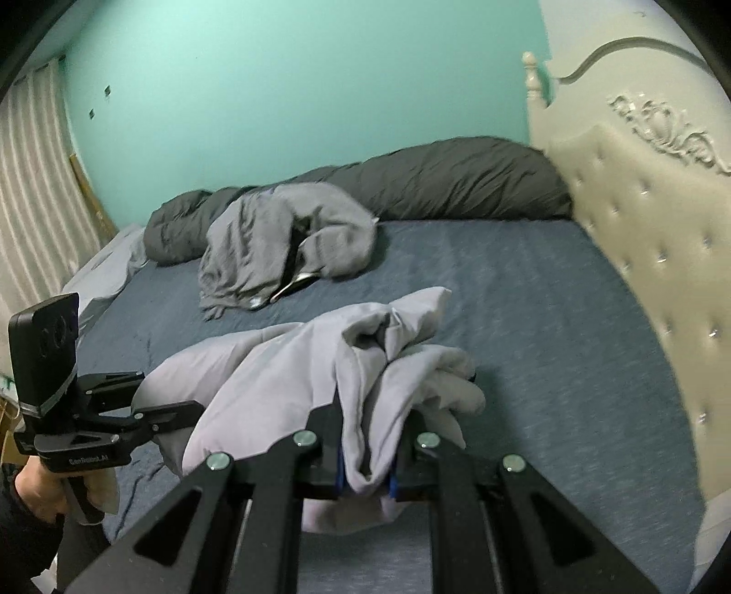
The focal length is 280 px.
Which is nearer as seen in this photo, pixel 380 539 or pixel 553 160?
pixel 380 539

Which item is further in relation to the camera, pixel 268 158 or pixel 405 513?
pixel 268 158

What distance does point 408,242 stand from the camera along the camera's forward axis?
772 millimetres

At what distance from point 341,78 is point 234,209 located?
689mm

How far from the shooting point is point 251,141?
1043mm

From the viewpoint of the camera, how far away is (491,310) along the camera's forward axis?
52.7 cm

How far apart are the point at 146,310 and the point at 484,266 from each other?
45.97 inches

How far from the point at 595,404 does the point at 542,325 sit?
192 millimetres

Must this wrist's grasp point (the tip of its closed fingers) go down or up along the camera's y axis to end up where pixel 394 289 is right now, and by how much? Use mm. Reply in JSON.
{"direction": "up", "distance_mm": 87}

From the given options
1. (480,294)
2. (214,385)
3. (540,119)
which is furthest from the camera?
(540,119)

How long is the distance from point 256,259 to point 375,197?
40.3 centimetres

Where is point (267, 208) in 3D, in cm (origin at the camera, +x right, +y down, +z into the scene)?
(-28.0, -30.1, 74.4)

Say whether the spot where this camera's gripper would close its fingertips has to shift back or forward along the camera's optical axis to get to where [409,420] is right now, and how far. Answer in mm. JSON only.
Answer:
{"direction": "back", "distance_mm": 47}

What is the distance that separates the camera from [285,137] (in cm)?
102.2

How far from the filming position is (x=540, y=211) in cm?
66.8

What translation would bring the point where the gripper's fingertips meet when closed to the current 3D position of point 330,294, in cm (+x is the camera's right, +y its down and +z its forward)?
(-8.4, -7.9, 55.6)

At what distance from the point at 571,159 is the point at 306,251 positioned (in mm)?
837

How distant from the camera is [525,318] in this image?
482 millimetres

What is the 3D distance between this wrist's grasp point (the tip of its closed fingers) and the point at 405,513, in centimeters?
29.5

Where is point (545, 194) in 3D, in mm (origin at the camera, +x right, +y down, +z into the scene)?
(524, -338, 634)

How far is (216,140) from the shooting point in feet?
3.41

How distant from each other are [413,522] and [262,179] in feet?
4.54

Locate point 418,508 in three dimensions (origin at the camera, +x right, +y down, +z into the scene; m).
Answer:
(0.072, 0.263, 0.302)

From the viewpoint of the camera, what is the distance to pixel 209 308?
0.74 m

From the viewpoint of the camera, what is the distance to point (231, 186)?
1182 millimetres

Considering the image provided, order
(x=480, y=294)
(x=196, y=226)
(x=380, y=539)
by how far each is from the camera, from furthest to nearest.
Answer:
(x=196, y=226) > (x=480, y=294) > (x=380, y=539)

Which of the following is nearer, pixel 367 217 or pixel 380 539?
pixel 380 539
